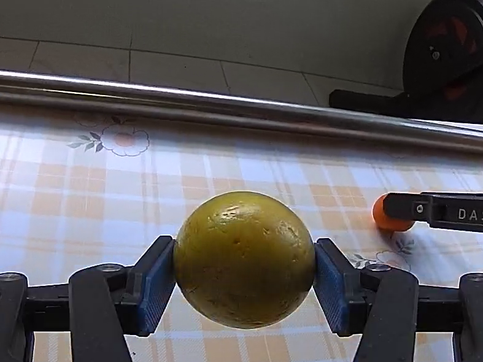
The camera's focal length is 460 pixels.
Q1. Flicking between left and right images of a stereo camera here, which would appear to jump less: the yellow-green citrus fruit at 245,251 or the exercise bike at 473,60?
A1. the exercise bike

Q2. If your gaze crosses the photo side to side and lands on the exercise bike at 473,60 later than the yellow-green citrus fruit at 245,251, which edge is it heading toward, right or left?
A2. right

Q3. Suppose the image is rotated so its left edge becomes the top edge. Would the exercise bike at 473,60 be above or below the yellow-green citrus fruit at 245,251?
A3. below

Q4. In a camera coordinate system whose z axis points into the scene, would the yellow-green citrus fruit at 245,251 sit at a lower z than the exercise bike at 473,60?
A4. yes

